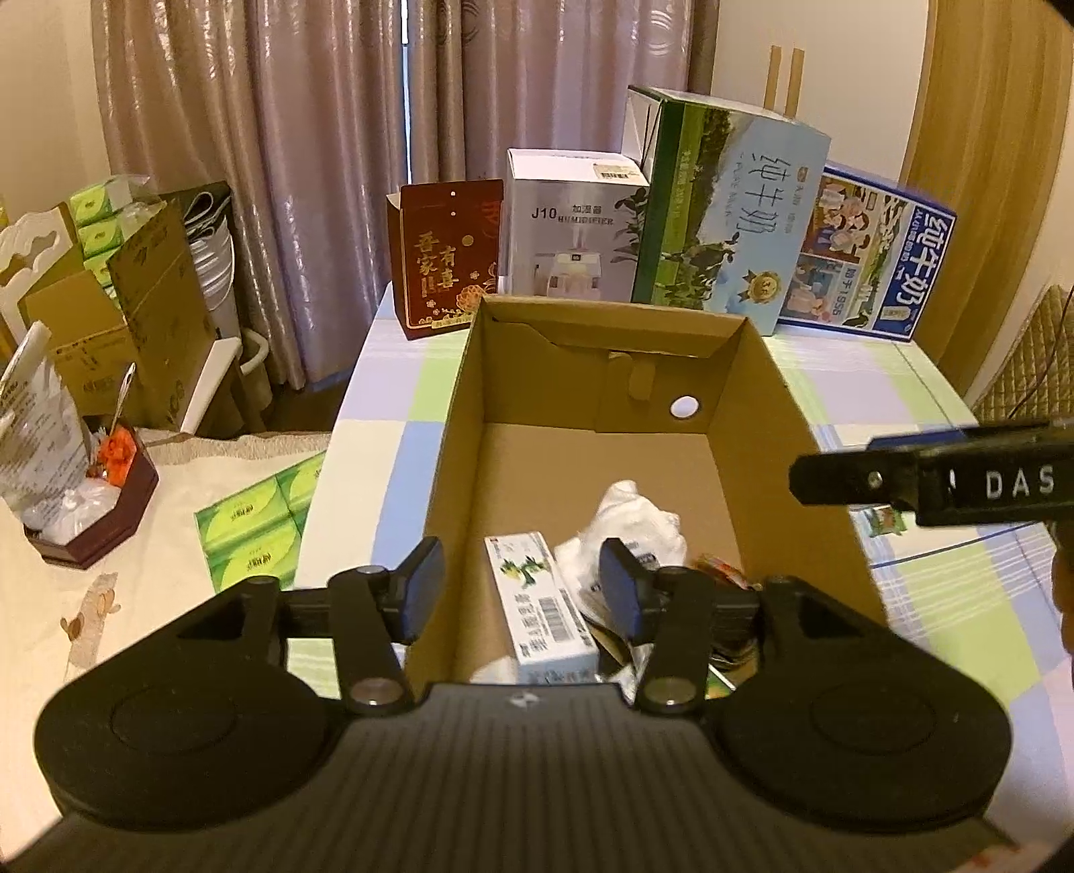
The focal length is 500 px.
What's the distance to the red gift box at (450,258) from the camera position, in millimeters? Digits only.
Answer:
490
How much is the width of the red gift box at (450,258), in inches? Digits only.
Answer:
4.4
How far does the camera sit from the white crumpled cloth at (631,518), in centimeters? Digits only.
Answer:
30.6
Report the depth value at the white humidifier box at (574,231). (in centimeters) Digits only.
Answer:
47.2
